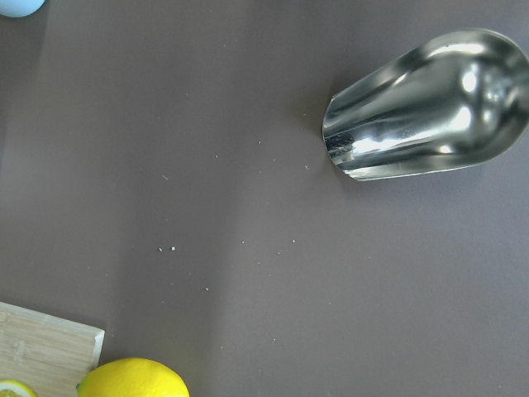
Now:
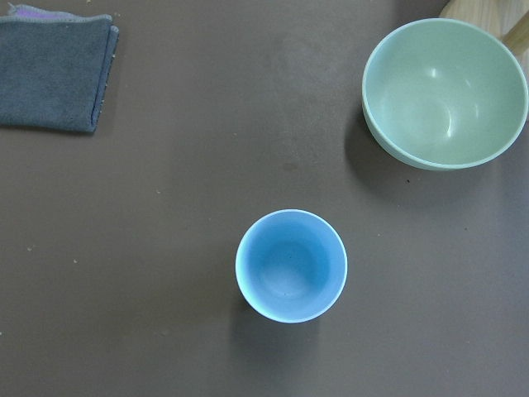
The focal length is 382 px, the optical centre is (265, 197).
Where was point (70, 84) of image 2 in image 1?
out of view
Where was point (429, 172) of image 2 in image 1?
out of view
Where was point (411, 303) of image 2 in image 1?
[139, 45]
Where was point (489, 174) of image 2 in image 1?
out of view
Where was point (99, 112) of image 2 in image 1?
out of view
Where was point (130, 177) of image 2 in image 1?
out of view
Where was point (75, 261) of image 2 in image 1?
out of view
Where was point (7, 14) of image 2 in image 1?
out of view
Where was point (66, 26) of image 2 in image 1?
out of view
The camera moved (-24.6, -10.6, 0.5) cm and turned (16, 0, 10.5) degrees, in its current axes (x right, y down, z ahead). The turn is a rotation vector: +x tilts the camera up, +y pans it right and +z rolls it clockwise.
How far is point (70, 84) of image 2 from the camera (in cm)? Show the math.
Same point in image 1: out of view, so can't triangulate
Depth by eye: about 38.1 cm
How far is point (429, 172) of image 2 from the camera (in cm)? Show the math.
Same point in image 1: out of view, so can't triangulate
Depth by eye: about 36.0 cm
